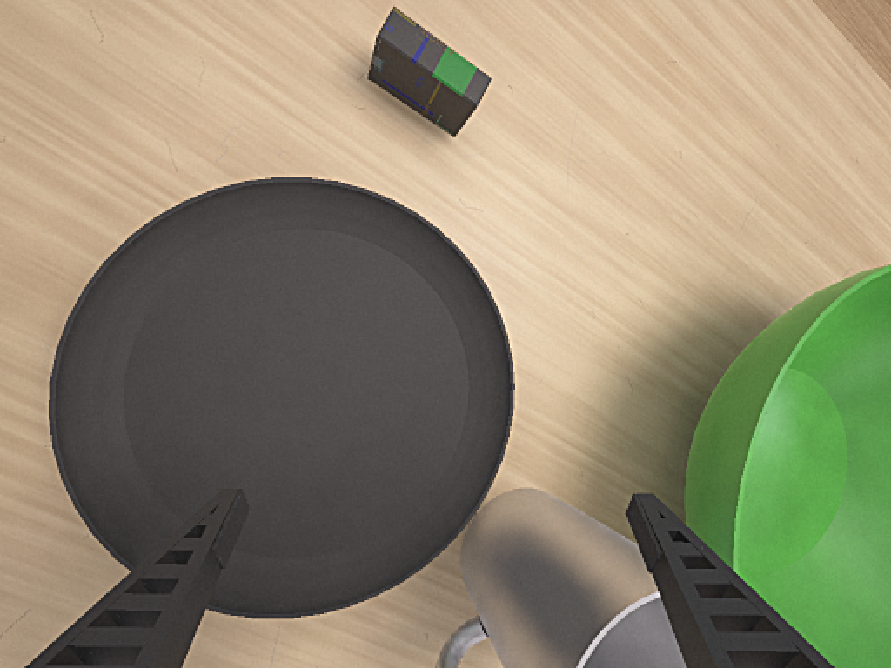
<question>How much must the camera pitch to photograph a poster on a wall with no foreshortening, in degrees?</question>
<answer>74</answer>
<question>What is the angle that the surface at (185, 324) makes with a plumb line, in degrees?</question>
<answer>90</answer>
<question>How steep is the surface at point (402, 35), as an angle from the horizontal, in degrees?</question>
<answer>0</answer>
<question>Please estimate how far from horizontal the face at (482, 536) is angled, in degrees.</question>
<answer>86</answer>
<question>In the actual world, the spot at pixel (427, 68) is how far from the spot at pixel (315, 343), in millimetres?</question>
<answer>132</answer>
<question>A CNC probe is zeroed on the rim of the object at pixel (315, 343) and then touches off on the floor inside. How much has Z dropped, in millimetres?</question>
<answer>14</answer>
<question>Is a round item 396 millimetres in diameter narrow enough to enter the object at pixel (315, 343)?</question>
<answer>No.</answer>
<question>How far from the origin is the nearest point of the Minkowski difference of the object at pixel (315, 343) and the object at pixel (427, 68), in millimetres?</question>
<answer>51</answer>
